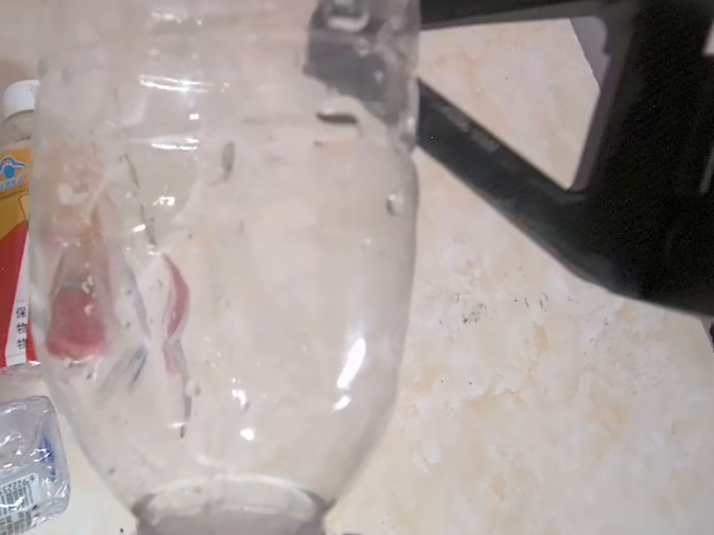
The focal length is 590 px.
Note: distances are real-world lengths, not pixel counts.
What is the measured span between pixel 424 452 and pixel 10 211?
0.920ft

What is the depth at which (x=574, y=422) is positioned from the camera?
47.8 centimetres

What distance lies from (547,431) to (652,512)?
109 mm

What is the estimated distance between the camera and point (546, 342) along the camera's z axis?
484mm

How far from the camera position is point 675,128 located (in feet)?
0.420

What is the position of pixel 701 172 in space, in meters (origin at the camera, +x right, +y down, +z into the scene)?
(0.063, -0.017, 0.130)

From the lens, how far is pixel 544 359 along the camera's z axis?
47.7 cm

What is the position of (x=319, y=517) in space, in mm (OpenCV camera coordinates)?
(-6, 33, 85)

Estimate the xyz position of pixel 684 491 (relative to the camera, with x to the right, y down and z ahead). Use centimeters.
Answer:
(24.1, 16.0, 52.7)

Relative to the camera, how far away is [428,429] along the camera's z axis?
0.397m

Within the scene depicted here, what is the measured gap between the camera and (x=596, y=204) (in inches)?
5.01

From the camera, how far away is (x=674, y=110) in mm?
128

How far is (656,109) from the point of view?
0.417 feet

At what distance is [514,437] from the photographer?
0.439 metres
